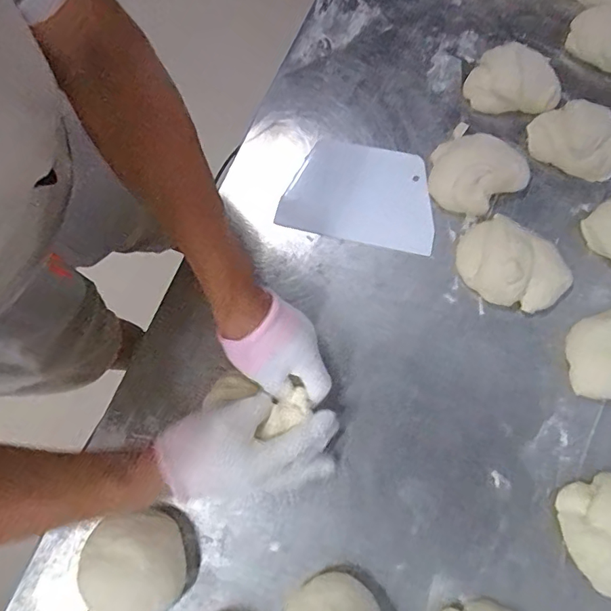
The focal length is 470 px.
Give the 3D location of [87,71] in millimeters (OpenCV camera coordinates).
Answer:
(-181, -196, 373)

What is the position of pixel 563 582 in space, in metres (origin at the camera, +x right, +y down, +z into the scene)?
(0.250, 0.261, 0.481)

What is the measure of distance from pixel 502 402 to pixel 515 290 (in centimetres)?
12.2

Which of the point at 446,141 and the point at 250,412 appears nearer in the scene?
the point at 250,412

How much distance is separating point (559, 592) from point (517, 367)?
0.682 feet

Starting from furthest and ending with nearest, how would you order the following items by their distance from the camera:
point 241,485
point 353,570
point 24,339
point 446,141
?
point 24,339 > point 446,141 > point 353,570 > point 241,485

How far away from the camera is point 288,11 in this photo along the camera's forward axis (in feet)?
5.444

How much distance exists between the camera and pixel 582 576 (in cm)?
47.9

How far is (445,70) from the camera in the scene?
0.593 m

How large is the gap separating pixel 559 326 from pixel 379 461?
246 mm

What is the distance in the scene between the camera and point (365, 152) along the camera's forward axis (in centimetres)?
57.3

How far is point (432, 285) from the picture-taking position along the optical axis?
54.1cm

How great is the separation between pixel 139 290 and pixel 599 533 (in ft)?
3.117

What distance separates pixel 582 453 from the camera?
19.79 inches

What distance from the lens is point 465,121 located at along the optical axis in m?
0.562

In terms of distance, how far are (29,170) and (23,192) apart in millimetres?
19

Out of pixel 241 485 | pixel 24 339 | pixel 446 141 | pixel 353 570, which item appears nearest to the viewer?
pixel 241 485

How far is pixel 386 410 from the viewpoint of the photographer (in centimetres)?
52.6

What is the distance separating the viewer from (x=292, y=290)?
0.556 m

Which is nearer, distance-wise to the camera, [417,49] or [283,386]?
[283,386]

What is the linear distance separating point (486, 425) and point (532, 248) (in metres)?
0.199

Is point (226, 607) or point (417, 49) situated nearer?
point (226, 607)

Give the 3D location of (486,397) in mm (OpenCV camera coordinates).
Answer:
(199, 97, 519)
